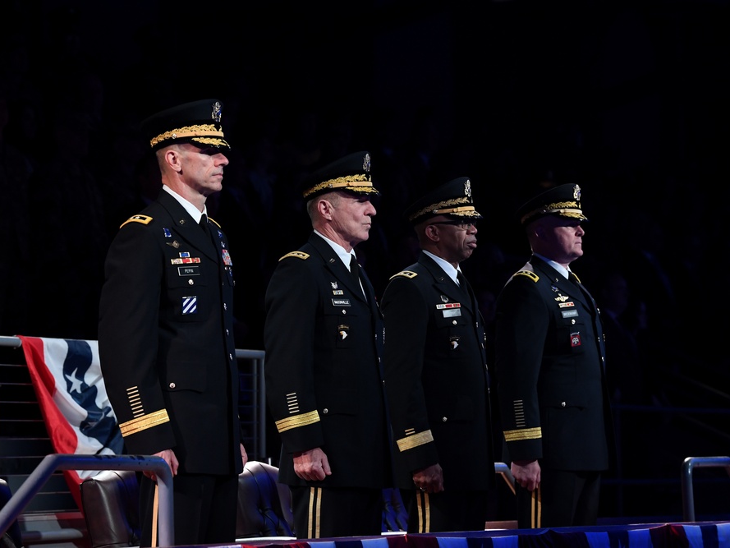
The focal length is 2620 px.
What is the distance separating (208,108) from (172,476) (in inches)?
58.0

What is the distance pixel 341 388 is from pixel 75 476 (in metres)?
2.52

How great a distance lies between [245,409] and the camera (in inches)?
587

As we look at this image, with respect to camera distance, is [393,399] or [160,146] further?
[393,399]

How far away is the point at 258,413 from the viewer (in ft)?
45.5

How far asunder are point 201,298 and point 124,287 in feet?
1.19

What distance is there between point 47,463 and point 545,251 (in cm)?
570

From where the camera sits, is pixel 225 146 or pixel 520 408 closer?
pixel 225 146

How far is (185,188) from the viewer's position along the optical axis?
326 inches

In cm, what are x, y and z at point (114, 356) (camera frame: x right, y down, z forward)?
(-73, 24, 760)

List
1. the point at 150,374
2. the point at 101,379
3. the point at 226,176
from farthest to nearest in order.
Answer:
1. the point at 226,176
2. the point at 101,379
3. the point at 150,374

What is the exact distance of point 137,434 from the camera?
24.6 feet

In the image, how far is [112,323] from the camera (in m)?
7.64

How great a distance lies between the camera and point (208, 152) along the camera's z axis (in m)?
8.30

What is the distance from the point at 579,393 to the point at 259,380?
3239 millimetres

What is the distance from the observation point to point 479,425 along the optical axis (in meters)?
10.3

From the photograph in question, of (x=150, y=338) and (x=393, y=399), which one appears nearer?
(x=150, y=338)

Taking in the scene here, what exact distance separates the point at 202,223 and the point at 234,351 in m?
0.44

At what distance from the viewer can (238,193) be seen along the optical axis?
53.2 feet

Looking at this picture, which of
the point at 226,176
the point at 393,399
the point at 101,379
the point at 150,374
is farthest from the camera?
the point at 226,176

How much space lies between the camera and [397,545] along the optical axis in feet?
22.2

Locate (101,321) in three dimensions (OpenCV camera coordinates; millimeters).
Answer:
(-781, 141, 7773)

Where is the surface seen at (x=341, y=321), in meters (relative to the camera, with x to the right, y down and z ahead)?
(-0.08, 0.17, 9.34)
